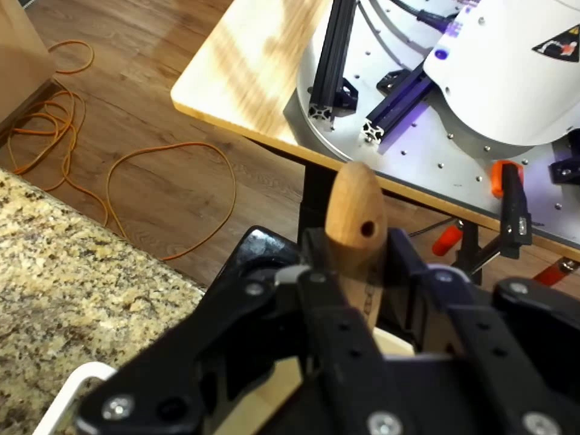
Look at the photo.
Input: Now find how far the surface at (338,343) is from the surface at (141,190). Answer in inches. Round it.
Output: Approximately 58 in.
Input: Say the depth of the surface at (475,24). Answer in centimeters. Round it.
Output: About 42 cm.
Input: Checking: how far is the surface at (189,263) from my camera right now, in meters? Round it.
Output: Looks like 1.36 m.
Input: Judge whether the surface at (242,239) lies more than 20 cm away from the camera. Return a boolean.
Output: true
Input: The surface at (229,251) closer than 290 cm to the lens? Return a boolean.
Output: true
